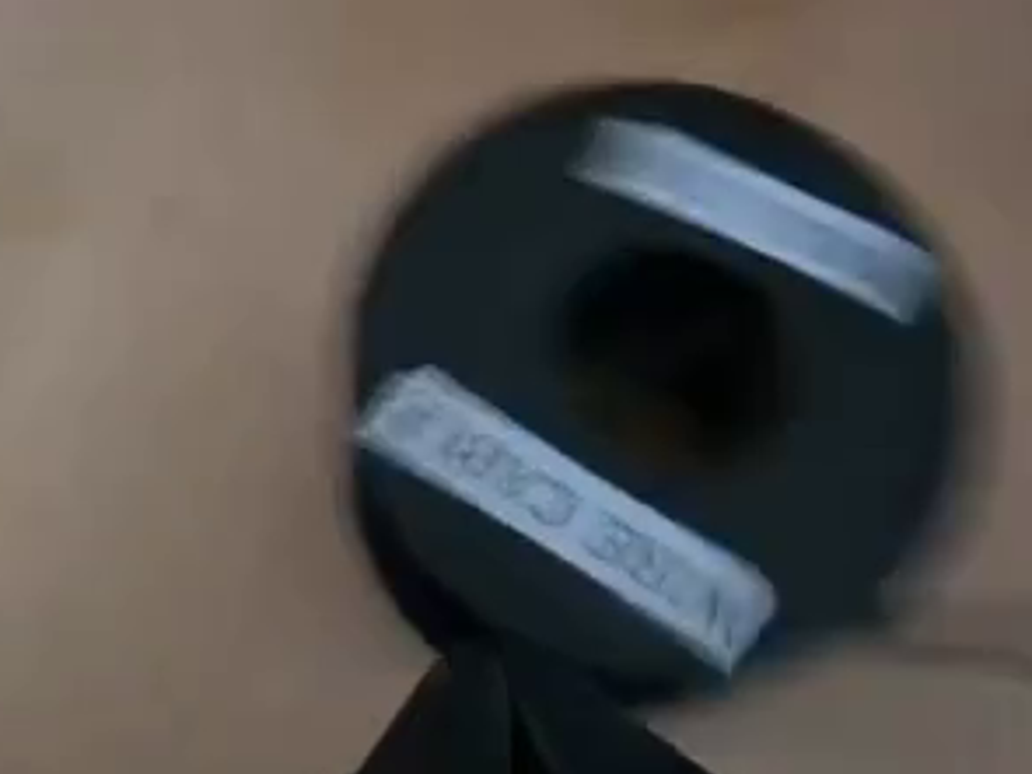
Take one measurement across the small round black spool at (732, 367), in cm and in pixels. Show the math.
True size ≈ 6.6 cm
Opposite edges: (435, 165), (935, 505)
Size in the image = √((935 - 435)² + (505 - 165)²) = 605 px
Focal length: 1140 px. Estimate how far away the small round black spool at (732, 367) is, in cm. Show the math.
Distance from the camera = focal length × true size / size in the image = 1140 × 6.6 / 605 = 12.4 cm
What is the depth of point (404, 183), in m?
0.163
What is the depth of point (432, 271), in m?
0.125
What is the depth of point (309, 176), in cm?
16.3
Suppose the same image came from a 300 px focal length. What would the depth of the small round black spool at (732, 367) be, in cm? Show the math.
Distance from the camera = focal length × true size / size in the image = 300 × 6.6 / 605 = 3.3 cm
